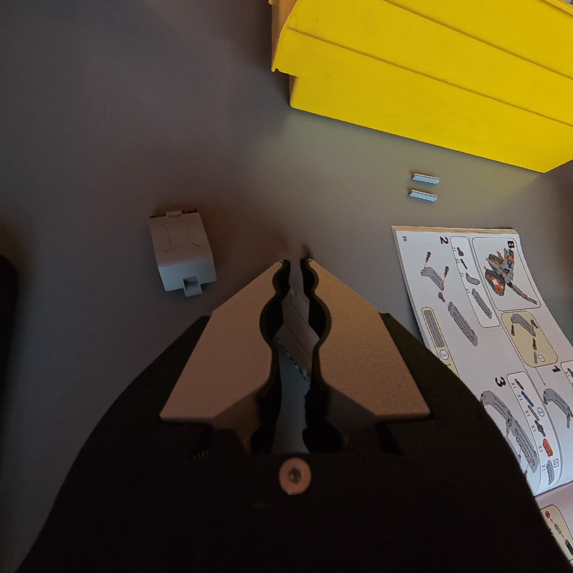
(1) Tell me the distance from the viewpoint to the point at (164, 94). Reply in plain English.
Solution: About 17.2 centimeters.
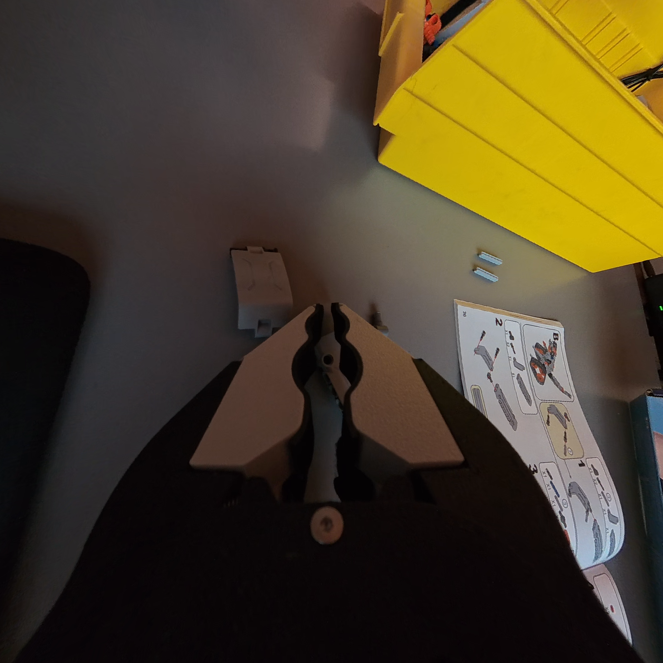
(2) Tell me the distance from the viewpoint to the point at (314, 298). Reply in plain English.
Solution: About 15.6 centimeters.
